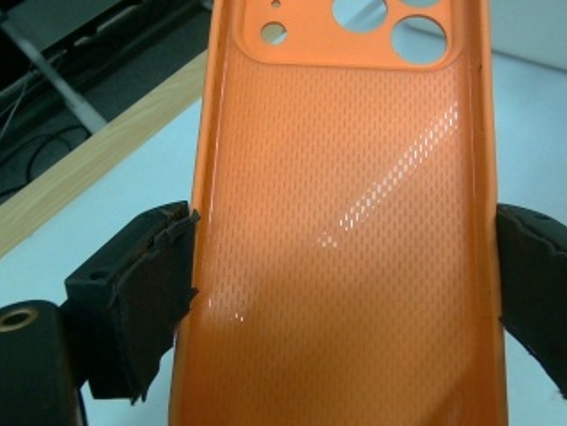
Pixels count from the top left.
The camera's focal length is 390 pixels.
Query: Which of pixel <41, 107> and pixel <376, 164> is the camera farther from?
Result: pixel <41, 107>
Query: Locate an orange phone case and estimate the distance from the camera (mm). Don't guess: give "null" if it isn't shown.
Result: <344, 220>, 92 millimeters
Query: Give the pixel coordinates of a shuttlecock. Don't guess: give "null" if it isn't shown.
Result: null
